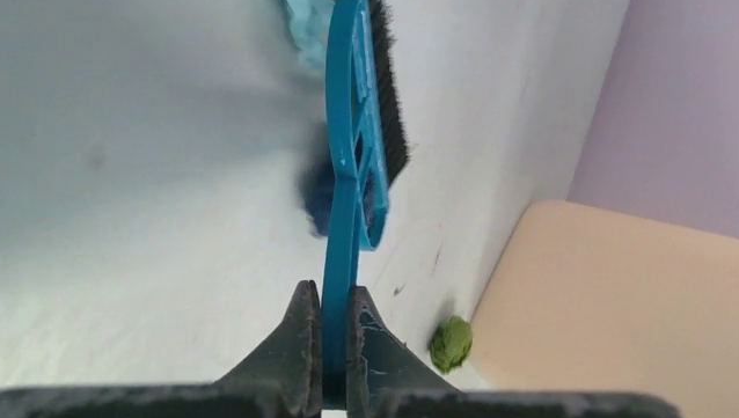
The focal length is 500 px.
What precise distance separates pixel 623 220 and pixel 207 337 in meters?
0.375

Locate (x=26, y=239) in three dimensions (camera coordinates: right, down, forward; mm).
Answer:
(-84, 7, 117)

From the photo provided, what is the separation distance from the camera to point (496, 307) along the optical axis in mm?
427

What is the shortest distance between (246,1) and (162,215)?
70mm

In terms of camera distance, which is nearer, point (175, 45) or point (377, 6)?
point (175, 45)

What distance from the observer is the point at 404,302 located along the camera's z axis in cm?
30.9

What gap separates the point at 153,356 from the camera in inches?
6.27

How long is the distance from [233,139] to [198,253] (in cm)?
4.0

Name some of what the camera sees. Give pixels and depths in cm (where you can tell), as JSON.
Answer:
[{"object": "tall beige bin", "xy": [663, 342], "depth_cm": 36.8}, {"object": "blue hand brush", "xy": [363, 132]}]

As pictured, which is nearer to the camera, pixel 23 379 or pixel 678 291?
pixel 23 379

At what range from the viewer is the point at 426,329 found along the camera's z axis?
13.85 inches

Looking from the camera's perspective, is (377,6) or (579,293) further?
(579,293)

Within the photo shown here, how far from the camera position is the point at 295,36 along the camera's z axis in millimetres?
171

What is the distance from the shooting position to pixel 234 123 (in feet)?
0.529

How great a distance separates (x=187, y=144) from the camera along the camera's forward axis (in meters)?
0.148

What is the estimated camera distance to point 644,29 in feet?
1.919

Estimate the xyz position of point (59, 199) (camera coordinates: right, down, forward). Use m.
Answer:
(-0.078, -0.002, 0.122)

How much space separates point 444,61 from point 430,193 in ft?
0.242
